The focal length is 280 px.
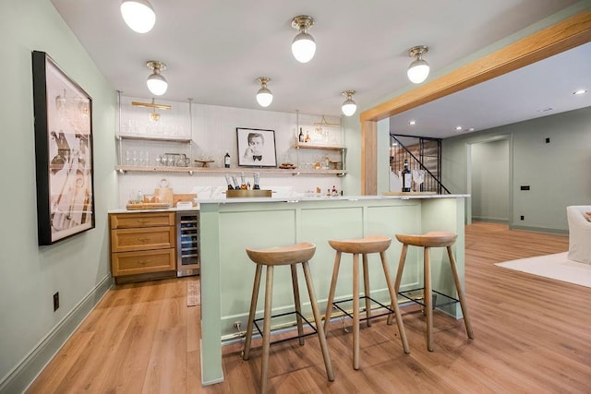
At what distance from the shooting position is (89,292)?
269cm

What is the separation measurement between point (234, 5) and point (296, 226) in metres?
1.80

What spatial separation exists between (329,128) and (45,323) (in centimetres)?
472

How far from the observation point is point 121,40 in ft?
8.55

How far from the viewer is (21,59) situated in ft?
5.58

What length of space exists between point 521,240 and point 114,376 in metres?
7.20

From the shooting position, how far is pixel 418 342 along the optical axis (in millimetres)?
2049

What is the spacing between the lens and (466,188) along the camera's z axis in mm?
8438

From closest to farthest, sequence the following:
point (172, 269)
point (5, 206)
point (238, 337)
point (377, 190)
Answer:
point (5, 206) → point (238, 337) → point (172, 269) → point (377, 190)

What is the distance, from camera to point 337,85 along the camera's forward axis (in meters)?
3.78

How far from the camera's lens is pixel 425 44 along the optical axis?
2760 millimetres

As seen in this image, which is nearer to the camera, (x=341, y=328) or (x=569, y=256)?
(x=341, y=328)

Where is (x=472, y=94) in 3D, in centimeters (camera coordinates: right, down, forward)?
(316, -183, 497)

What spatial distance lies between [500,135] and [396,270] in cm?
715

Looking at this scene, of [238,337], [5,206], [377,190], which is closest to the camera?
[5,206]

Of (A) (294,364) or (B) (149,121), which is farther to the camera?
(B) (149,121)

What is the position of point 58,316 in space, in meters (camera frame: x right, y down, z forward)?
(-1.77, 0.90, 2.08)

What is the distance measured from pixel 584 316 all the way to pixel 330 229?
7.62 ft

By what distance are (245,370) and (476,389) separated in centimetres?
135

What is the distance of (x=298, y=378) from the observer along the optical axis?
1669mm

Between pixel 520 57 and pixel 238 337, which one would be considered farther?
pixel 520 57

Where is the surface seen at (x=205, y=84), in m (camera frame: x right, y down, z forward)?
(-1.20, -1.50, 3.70)

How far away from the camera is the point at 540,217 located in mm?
6770
